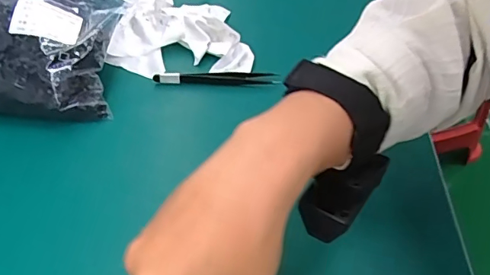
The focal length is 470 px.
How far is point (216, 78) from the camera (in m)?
0.464
